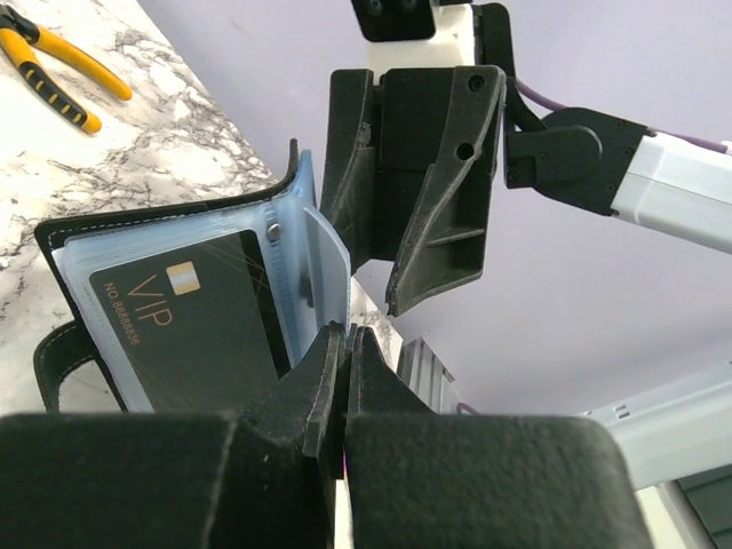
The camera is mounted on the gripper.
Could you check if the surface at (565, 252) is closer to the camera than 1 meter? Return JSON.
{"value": true}

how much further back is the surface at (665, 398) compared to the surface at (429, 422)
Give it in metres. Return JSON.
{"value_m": 0.32}

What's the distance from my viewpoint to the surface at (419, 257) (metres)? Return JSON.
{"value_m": 0.19}

